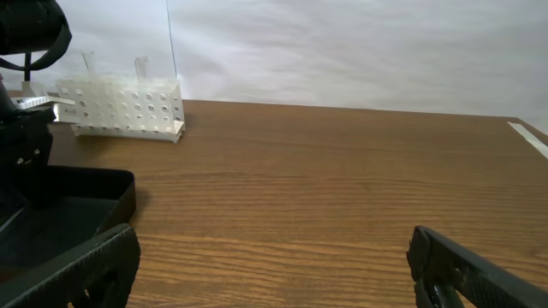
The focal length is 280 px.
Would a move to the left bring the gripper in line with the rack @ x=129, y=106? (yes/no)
Yes

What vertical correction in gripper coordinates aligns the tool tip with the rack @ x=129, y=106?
Move the gripper 6.7 cm down.

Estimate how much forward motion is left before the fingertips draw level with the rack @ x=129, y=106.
Around 35.2 cm forward.

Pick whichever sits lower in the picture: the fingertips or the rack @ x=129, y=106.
The fingertips are lower in the picture.

